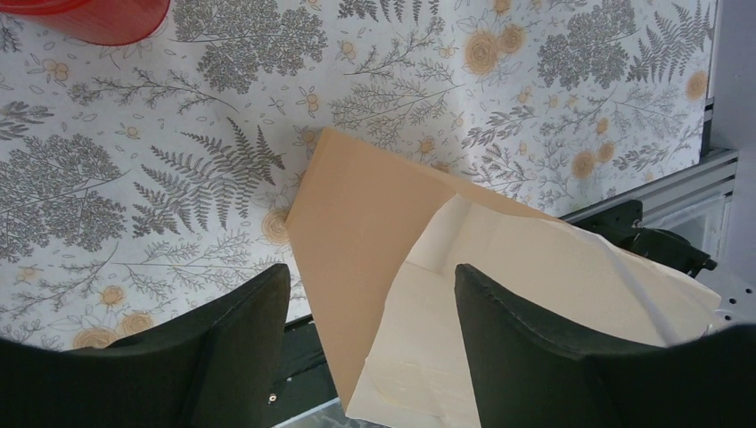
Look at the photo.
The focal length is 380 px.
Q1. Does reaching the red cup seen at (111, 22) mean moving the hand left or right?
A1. Left, that's it.

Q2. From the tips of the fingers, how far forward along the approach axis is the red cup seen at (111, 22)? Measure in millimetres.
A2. Roughly 233 mm ahead of the tips.

